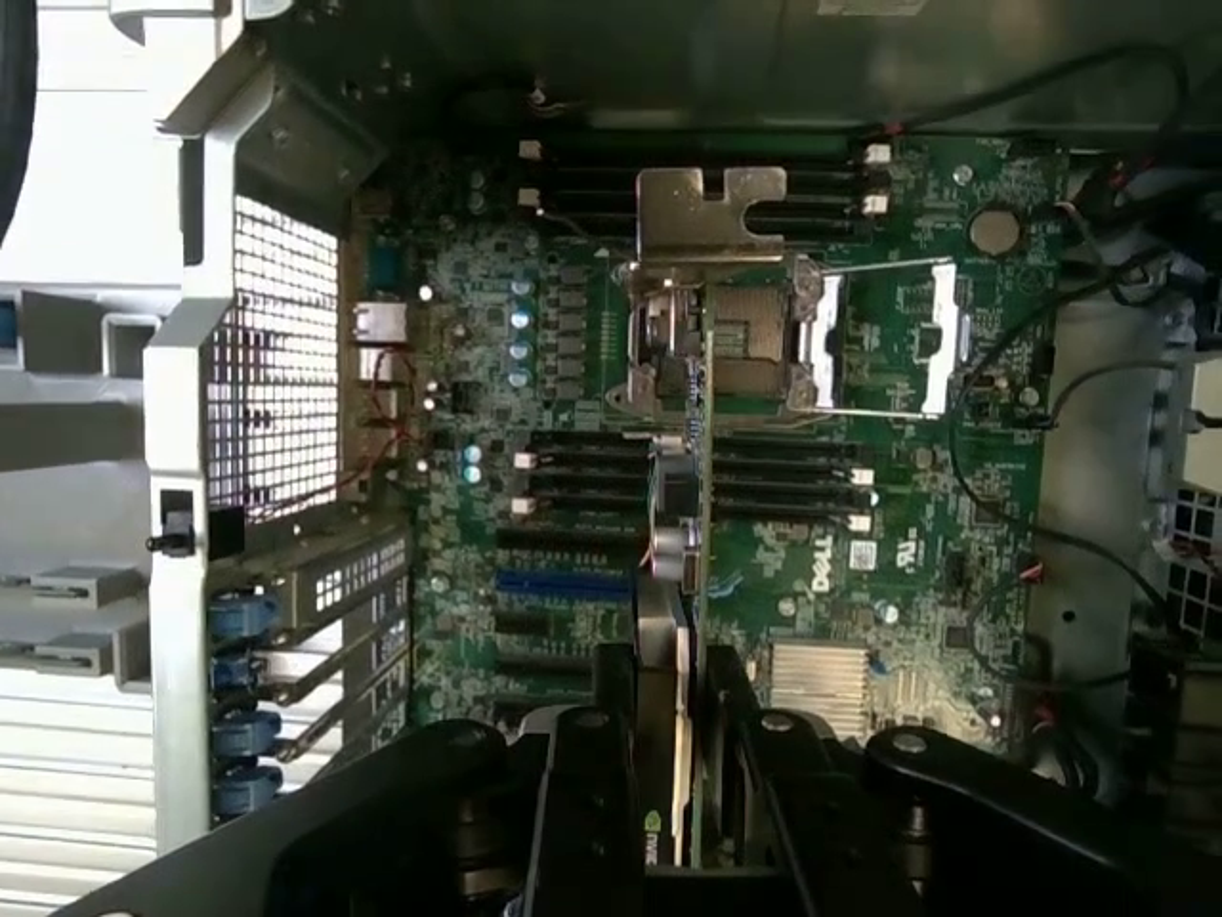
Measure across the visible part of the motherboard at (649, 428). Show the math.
Actual size ≈ 26.5 cm
Edges: (350, 415), (945, 441)
Size in the image = √((945 - 350)² + (441 - 415)²) = 596 px
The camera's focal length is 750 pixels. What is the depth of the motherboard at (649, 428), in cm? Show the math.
Depth = focal length · actual size / size in the image = 750 · 26.5 / 596 = 33.3 cm
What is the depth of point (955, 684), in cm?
33.8
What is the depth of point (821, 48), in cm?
25.0
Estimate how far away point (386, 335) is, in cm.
32.2
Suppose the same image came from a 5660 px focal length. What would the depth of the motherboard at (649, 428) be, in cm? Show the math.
Depth = focal length · actual size / size in the image = 5660 · 26.5 / 596 = 251.7 cm
